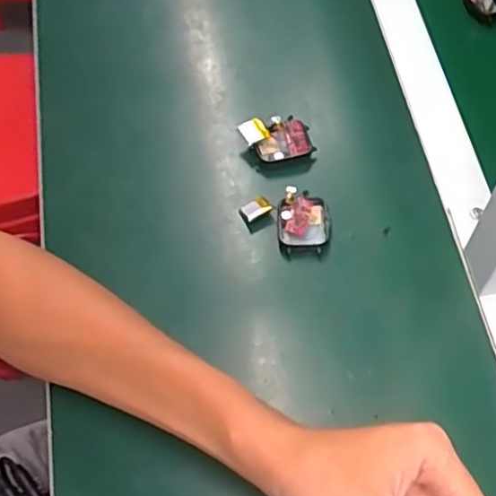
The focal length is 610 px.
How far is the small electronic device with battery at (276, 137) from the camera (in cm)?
47.5
